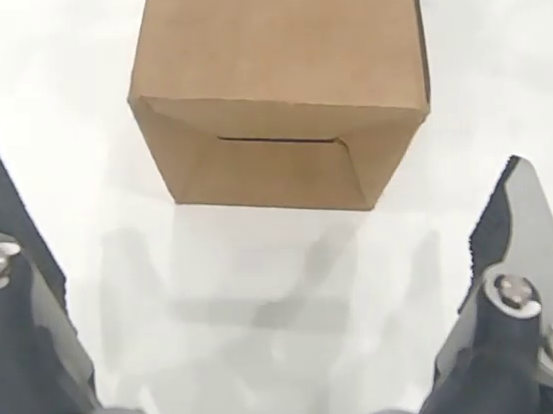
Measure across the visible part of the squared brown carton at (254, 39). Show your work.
Actual span ≈ 7.7 cm
Endpoints: (139, 37), (423, 44)
Apparent span = √((423 - 139)² + (44 - 37)²) = 284 px
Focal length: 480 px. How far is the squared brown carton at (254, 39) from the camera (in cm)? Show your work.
Distance from the camera = focal length × actual span / apparent span = 480 × 7.7 / 284 = 13.0 cm
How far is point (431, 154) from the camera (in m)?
0.205
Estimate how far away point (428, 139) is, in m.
0.209
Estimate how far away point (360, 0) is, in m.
0.135
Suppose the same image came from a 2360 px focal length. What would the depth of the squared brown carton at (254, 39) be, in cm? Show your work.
Distance from the camera = focal length × actual span / apparent span = 2360 × 7.7 / 284 = 64.0 cm
